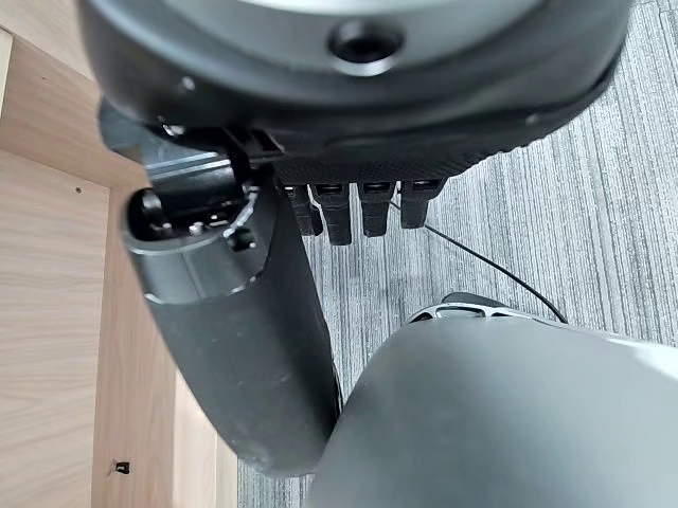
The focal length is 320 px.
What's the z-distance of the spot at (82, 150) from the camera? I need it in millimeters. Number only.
561

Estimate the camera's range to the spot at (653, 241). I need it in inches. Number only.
18.4

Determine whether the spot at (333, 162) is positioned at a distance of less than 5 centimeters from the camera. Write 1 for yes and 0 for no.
0

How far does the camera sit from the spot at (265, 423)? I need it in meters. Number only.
0.078

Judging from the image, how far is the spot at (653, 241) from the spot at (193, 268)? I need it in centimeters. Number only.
63.8

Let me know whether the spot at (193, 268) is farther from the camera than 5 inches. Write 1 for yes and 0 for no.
0

